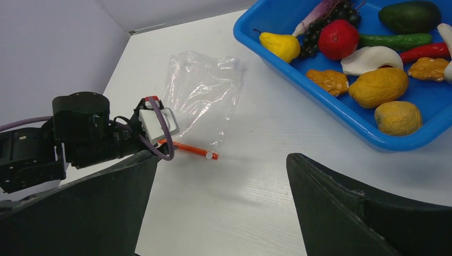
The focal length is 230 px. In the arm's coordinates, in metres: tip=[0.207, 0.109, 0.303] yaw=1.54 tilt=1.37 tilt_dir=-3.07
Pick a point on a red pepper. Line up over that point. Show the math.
Red pepper: at (434, 50)
Where the gripper would land: (300, 210)
Offset right in the picture ~ 0.252 m
Offset up in the picture ~ 0.233 m
Picture right, in the arm's axes = (cos(yaw), sin(yaw)) = (cos(1.54), sin(1.54)) = (0.031, 1.000)
Picture up, in the arm's axes = (-sin(yaw), cos(yaw)) = (-1.000, 0.031)
Move = offset right * picture right + offset up * picture up = 0.252 * (0.031, 1.000) + 0.233 * (-1.000, 0.031) = (-0.225, 0.259) m
Target = tip + move = (0.207, 0.109) + (-0.225, 0.259) = (-0.018, 0.368) m
Distance to move = sqrt((-0.225)**2 + 0.259**2) = 0.343 m
Lined up before moving (within 0.02 m)? 0.343 >= 0.02, so no
